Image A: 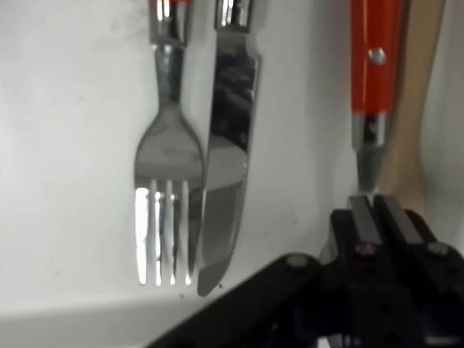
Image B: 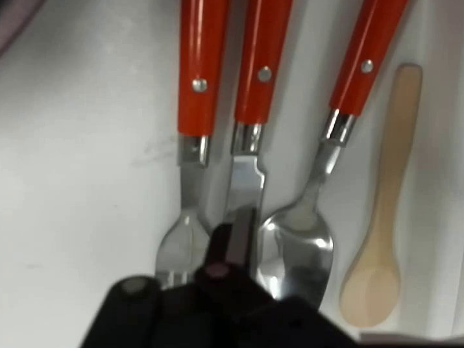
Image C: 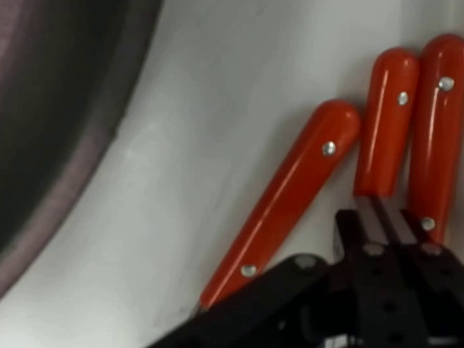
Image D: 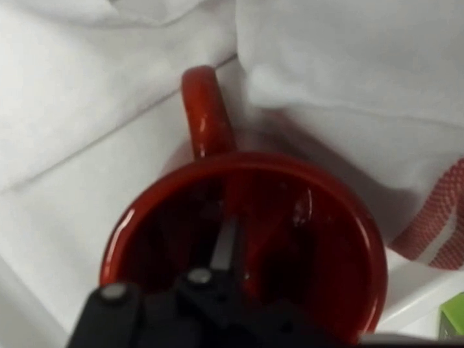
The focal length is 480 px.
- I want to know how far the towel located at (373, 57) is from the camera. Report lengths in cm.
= 11
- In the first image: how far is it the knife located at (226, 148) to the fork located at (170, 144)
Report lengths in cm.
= 2
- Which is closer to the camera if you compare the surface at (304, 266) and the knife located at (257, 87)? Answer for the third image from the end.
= knife located at (257, 87)
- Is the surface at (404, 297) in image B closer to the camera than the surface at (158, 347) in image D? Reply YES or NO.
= NO.
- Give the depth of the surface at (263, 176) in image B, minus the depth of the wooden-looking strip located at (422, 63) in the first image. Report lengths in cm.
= 4
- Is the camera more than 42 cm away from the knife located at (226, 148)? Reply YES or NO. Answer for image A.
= NO.
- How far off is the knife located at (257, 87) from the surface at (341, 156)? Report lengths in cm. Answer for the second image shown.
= 5
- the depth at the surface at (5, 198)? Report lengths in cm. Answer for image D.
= 23
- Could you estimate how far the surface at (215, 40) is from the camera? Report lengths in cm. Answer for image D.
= 19
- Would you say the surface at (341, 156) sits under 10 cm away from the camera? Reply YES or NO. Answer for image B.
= NO.
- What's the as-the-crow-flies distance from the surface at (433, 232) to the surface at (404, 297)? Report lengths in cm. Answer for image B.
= 4
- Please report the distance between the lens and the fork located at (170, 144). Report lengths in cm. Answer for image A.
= 17
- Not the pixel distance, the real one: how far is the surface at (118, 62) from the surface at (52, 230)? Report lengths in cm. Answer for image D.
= 9
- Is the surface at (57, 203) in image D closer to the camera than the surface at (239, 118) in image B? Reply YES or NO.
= NO.
